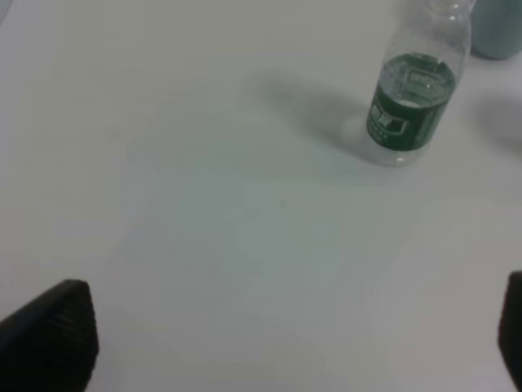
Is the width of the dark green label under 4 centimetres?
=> no
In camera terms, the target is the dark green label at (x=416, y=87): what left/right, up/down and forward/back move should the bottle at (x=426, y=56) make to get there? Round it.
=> left 0 centimetres / down 2 centimetres / forward 1 centimetre
